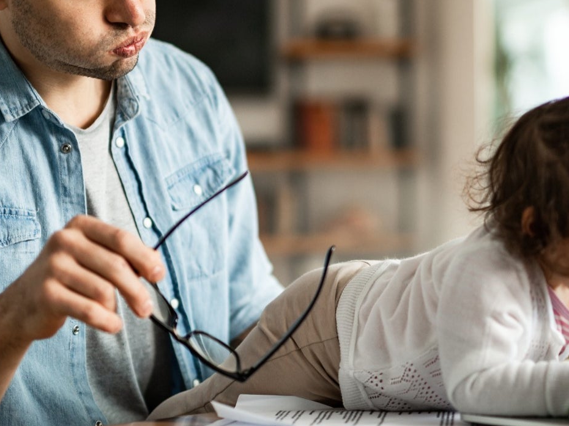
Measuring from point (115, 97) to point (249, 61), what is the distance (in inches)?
198

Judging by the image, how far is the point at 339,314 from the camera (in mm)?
1031

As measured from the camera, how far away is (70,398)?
1.19 m

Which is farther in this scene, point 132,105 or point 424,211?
point 424,211

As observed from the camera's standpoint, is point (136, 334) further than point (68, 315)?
Yes

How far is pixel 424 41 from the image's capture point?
6524 millimetres

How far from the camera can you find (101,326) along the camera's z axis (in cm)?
79

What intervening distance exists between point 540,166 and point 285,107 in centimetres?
566

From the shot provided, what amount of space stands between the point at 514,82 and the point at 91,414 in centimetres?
569

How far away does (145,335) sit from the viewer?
4.28ft

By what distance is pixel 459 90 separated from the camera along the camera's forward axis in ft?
19.1

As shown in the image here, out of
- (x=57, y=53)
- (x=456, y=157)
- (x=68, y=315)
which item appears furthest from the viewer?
(x=456, y=157)

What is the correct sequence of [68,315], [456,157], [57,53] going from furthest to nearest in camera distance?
[456,157] → [57,53] → [68,315]

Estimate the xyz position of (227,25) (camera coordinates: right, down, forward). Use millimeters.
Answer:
(-349, -1152, 6320)

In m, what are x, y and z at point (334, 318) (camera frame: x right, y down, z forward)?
(0.05, 0.10, 1.04)

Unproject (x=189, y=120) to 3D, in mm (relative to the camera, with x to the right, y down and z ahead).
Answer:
(-133, -130, 1454)

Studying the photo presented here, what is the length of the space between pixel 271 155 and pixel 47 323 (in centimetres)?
533

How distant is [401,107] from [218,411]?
5600 mm

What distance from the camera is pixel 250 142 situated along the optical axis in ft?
21.1

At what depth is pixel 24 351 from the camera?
902 mm

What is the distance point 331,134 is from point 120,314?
502 cm

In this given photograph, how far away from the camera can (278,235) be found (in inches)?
246

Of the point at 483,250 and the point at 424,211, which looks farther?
the point at 424,211
